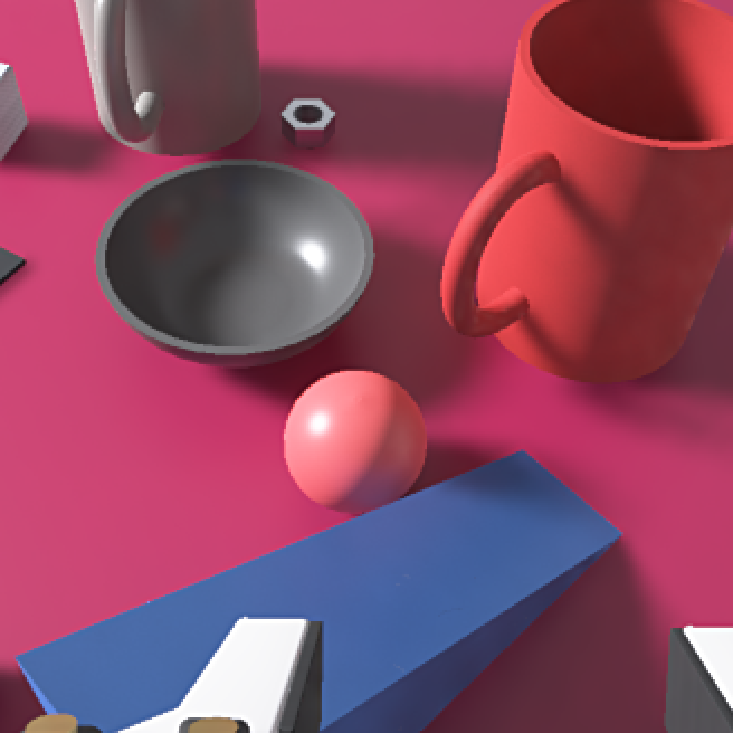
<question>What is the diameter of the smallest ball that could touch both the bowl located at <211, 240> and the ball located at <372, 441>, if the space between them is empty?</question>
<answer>17 mm</answer>
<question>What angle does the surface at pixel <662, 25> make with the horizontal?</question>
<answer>90 degrees</answer>
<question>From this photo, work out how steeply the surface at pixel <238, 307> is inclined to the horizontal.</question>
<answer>0 degrees</answer>
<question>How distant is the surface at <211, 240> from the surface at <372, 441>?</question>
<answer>128 mm</answer>
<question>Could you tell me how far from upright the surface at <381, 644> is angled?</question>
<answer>60 degrees</answer>
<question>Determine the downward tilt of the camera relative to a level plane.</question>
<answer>51 degrees</answer>
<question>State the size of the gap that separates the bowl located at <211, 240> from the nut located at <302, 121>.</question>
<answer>47 mm</answer>
